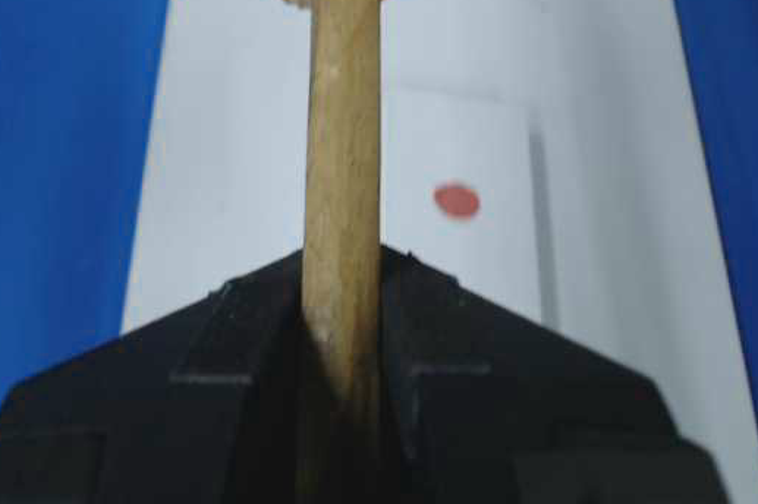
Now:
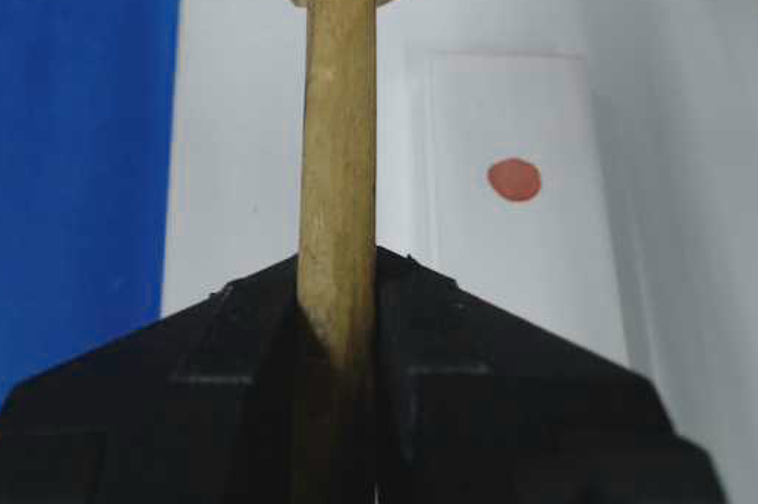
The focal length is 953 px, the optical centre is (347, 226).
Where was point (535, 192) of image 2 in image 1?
[474, 212]
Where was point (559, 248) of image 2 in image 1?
[493, 261]
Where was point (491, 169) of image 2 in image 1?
[437, 189]
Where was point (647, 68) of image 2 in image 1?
[576, 118]
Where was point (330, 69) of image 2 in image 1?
moved
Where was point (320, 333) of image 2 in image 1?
moved
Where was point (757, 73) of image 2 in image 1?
[670, 131]
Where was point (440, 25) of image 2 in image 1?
[397, 64]
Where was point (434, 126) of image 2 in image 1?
[389, 149]
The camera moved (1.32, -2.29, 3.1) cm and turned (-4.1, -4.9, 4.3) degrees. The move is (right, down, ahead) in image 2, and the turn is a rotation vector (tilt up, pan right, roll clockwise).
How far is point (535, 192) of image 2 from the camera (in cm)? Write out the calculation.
Same point in image 1: (474, 212)
Lens distortion: small
Without the rotation = (474, 212) rotated by (4.1, 4.9, -4.3) degrees = (555, 130)
Parallax in y = 130 - 192 = -62 px
Pixels from centre = 130 - 226 = -96 px
Depth = (focal length * move down - pixels from centre * move ahead) / parallax = (953 * (-2.29) - (-96) * 3.1) / (-62) = (-2182.37 - (-297.6)) / (-62) = -1884.77 / (-62) = 30.4 cm
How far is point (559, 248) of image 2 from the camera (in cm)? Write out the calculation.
Same point in image 1: (493, 261)
Lens distortion: small
Without the rotation = (493, 261) rotated by (4.1, 4.9, -4.3) degrees = (577, 178)
Parallax in y = 178 - 248 = -70 px
Pixels from centre = 178 - 226 = -48 px
Depth = (focal length * move down - pixels from centre * move ahead) / parallax = (953 * (-2.29) - (-48) * 3.1) / (-70) = (-2182.37 - (-148.8)) / (-70) = -2033.57 / (-70) = 29.1 cm
